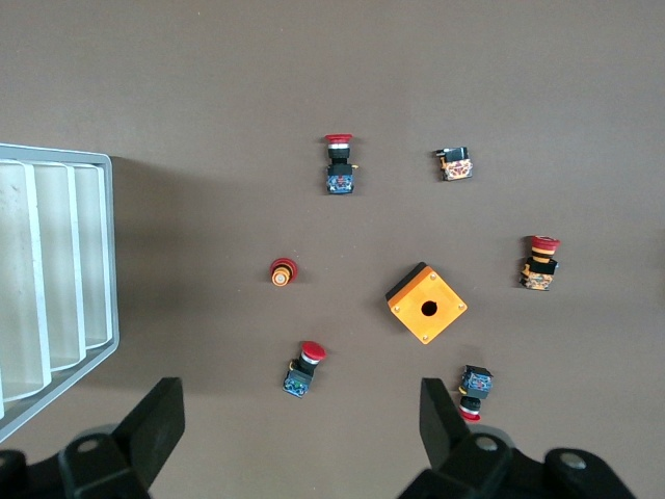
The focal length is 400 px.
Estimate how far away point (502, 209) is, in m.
0.58
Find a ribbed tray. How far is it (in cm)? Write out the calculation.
Pixel: (62, 292)
Edge pixels: (59, 150), (59, 394)
Span in the image = 394 - 150 = 244 px
Real span ≈ 28.5 cm
Distance = focal length * real span / span in the image = 400 * 28.5 / 244 = 46.7 cm
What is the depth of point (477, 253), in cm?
58.8
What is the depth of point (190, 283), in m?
0.59
